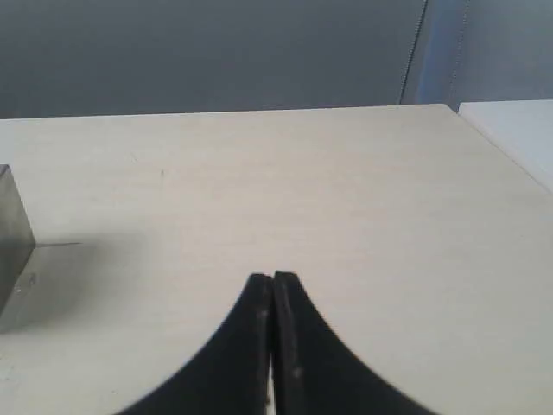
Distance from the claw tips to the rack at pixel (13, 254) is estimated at 0.319m.
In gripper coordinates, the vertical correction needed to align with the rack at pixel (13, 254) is 0.102m down.
